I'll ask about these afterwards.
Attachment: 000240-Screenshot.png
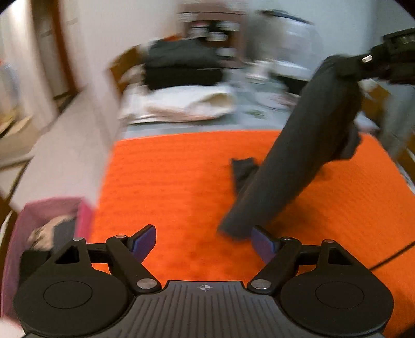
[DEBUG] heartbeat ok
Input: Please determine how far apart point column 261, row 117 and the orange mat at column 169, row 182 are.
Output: 31.5 centimetres
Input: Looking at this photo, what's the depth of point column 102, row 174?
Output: 136.0 centimetres
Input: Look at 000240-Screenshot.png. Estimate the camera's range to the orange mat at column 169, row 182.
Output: 33.9 centimetres
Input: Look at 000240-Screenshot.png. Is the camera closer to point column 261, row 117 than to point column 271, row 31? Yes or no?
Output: yes
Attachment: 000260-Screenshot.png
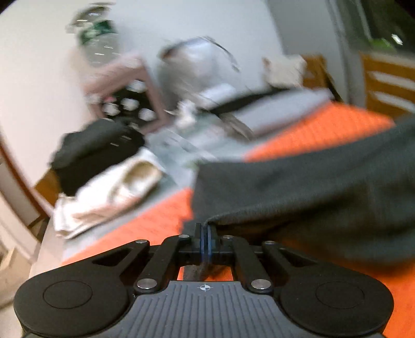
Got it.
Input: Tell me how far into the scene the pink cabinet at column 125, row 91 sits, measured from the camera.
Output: 64.7 centimetres
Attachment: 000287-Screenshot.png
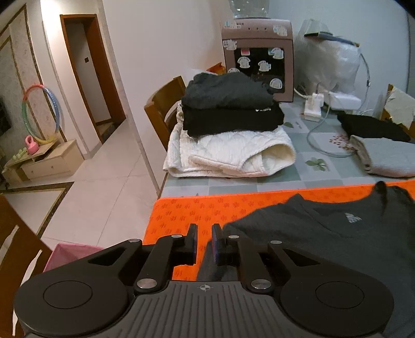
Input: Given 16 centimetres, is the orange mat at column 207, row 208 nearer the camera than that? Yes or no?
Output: no
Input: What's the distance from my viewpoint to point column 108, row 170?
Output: 195.5 centimetres
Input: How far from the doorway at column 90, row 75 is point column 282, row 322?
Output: 372.1 centimetres
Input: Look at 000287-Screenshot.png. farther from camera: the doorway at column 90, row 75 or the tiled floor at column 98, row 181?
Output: the doorway
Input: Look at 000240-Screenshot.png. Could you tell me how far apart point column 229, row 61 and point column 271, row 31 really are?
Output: 24.0 centimetres
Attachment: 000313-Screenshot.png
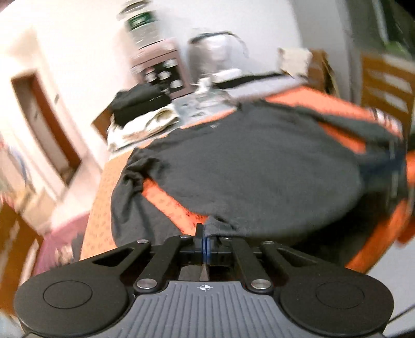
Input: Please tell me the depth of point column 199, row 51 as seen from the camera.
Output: 86.7 centimetres
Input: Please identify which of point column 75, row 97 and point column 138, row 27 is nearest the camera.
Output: point column 138, row 27
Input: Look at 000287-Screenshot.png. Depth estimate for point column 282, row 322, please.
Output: 4.0 centimetres
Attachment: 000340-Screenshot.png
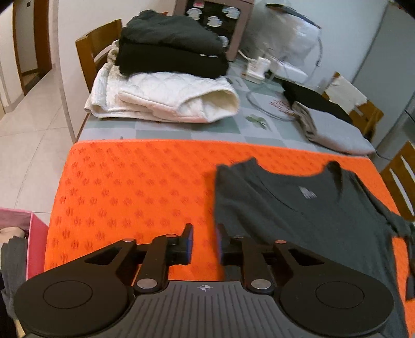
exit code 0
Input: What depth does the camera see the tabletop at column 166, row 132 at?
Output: 31.4 centimetres
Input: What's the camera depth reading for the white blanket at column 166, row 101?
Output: 28.5 centimetres
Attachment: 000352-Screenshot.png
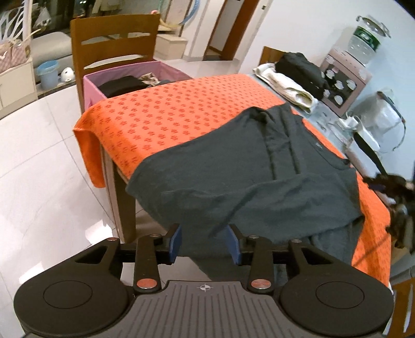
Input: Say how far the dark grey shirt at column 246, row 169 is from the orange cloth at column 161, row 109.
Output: 20.0 centimetres
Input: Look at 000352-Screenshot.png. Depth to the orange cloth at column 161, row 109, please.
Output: 35.7 centimetres
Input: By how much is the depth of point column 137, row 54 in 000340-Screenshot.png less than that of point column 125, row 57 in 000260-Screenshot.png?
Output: 30.9 centimetres
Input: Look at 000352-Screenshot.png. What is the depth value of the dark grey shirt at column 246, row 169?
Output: 32.4 centimetres
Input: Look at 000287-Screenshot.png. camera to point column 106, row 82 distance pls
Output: 267.6 centimetres
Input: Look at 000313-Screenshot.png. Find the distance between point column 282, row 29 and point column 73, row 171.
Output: 365.2 centimetres
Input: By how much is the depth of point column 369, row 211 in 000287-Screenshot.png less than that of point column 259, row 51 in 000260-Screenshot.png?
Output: 78.3 centimetres
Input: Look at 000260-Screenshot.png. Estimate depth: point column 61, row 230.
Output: 31.4 centimetres
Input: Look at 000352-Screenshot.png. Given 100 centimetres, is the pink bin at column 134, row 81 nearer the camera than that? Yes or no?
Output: yes
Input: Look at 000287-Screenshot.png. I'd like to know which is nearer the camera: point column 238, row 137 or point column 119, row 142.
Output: point column 238, row 137
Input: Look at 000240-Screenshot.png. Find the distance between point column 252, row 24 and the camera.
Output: 70.3 centimetres
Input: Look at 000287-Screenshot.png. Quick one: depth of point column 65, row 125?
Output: 194.1 centimetres
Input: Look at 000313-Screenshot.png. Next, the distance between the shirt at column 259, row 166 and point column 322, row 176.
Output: 11.6 centimetres
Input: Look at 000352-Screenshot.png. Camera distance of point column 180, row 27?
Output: 225.4 centimetres
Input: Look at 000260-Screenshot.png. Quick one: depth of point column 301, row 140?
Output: 35.4 centimetres
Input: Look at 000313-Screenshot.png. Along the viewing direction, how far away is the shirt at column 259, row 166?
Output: 34.4 centimetres
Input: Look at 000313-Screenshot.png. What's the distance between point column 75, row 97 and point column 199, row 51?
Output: 87.2 centimetres
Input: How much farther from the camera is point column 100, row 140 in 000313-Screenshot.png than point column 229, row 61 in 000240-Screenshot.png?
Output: 50.5 centimetres
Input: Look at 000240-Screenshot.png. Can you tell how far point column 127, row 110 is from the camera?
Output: 42.8 centimetres
